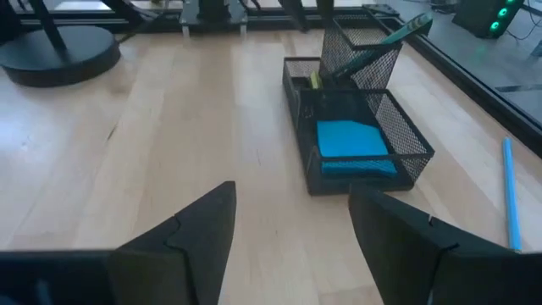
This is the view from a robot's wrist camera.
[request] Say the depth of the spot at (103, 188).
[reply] The spot at (103, 188) lies at roughly 26.3 centimetres from the camera.
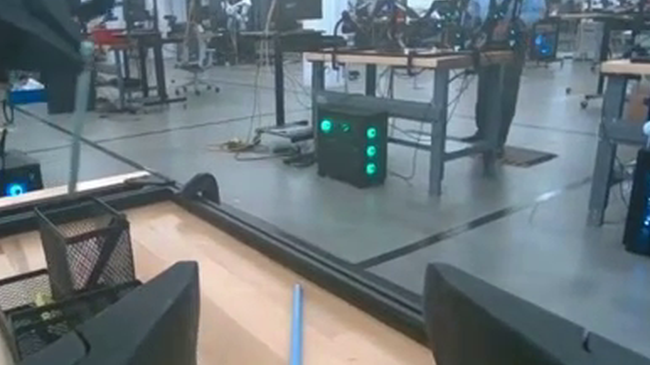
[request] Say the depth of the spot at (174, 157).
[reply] The spot at (174, 157) lies at roughly 411.4 centimetres from the camera.
